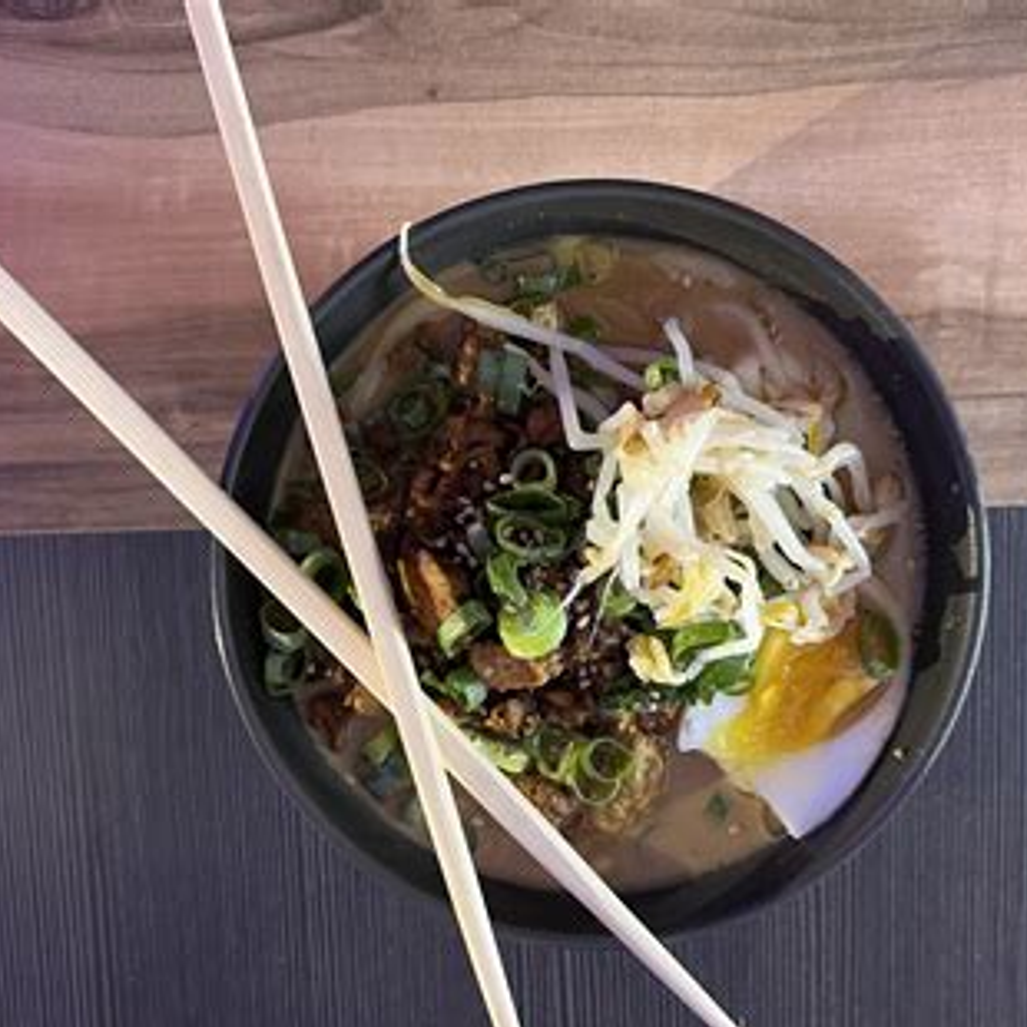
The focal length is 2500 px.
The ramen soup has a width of 13.6 centimeters.
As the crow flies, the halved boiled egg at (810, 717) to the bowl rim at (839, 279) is 8.9 centimeters.
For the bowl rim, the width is 14.7 centimeters.
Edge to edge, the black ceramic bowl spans 14.7 centimeters.
